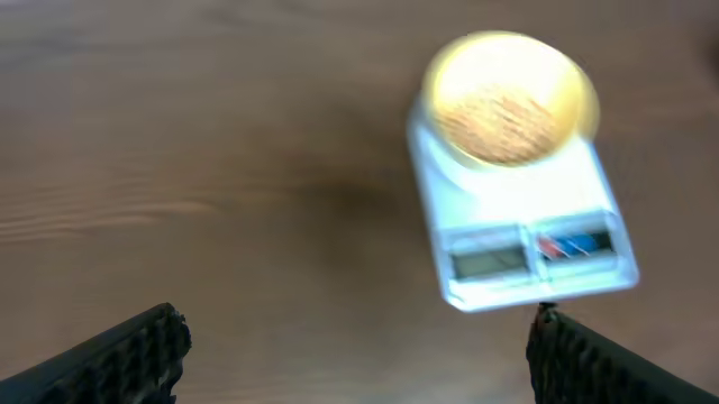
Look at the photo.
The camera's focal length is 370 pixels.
**Judging from the image, how far is pixel (x=617, y=102) from pixel (x=320, y=384) in centimeters?**
~38.4 cm

**Judging from the image, how far is pixel (x=607, y=300) from pixel (x=491, y=79) in centimeters?**
~21.0 cm

**Judging from the image, how far is pixel (x=70, y=102) from pixel (x=328, y=310) in centimeters?**
~37.1 cm

**Please tell me the depth of pixel (x=617, y=102) as seen from the camera. (Unit: centimeters)**
~36.0 cm

**Tell me which of pixel (x=539, y=333) and pixel (x=607, y=300) is more distant from the lens.**
Pixel (x=607, y=300)

**In this picture, how far from the camera is pixel (x=70, y=102) in centimeters?**
~40.2 cm

**the camera and pixel (x=320, y=384) more than 50 cm apart?**
No

**Pixel (x=328, y=310) is how far from the camera in centimeters?**
~31.0 cm

